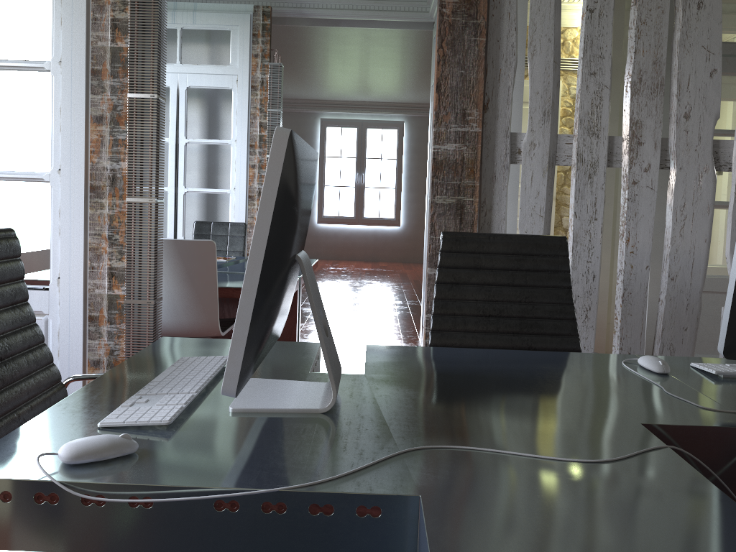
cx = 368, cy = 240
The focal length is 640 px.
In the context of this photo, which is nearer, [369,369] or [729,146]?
[369,369]

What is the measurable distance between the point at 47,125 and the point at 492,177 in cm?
174

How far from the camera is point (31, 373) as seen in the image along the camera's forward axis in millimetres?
1403

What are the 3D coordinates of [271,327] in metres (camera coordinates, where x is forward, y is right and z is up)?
(1.07, -0.16, -0.15)

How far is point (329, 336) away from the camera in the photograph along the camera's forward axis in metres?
1.22

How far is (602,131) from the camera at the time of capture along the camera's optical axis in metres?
2.39

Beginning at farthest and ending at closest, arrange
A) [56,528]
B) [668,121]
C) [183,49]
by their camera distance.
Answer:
[183,49], [668,121], [56,528]

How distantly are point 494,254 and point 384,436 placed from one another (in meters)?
1.16

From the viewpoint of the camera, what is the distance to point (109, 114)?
2456 mm

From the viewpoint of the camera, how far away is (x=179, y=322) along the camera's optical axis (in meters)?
2.94

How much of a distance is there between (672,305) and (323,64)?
7.13 metres

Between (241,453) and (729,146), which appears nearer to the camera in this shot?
(241,453)

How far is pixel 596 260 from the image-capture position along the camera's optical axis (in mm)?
2421

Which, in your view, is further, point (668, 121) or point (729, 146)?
point (668, 121)

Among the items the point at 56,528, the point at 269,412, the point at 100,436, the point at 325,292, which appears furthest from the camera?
the point at 325,292

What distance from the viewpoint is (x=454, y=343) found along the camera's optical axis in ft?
6.62

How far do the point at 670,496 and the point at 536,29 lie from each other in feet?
6.27

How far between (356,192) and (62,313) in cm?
963

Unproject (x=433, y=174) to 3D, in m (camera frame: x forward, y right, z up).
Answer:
(2.37, 0.24, 0.25)

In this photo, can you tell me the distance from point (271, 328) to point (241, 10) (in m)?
5.04

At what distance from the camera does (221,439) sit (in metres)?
0.99

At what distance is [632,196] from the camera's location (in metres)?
2.40

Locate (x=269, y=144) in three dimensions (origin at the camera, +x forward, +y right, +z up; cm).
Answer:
(559, -87, 85)
